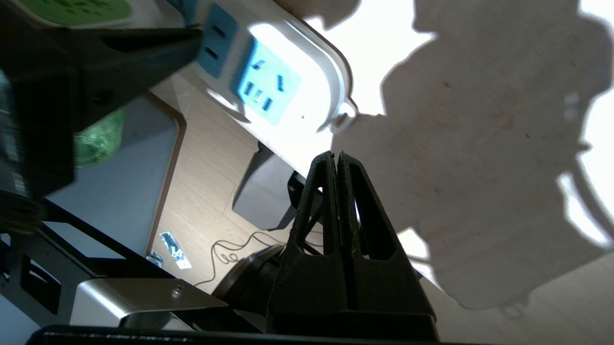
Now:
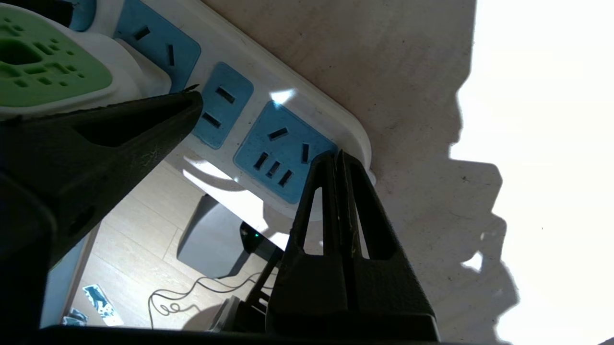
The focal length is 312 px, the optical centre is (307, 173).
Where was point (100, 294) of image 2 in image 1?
[172, 240]
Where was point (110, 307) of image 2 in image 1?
[181, 252]
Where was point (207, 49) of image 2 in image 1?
out of view
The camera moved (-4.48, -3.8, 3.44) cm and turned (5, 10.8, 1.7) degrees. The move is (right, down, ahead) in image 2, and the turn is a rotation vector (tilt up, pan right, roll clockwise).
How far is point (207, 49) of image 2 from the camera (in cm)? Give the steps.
Same point in image 1: out of view, so can't triangulate
Estimated depth ≈ 14.6 cm
